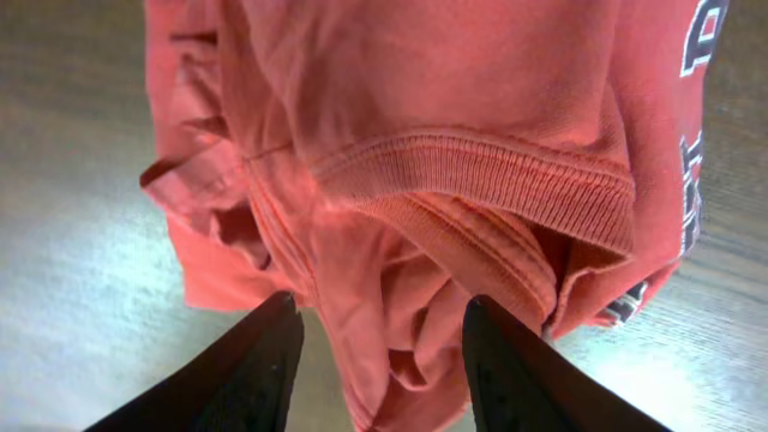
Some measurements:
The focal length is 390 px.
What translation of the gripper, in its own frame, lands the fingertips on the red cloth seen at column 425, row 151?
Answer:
0.012 m right, 0.043 m up and 0.030 m forward
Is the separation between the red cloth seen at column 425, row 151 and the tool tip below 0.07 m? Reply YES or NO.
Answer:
YES
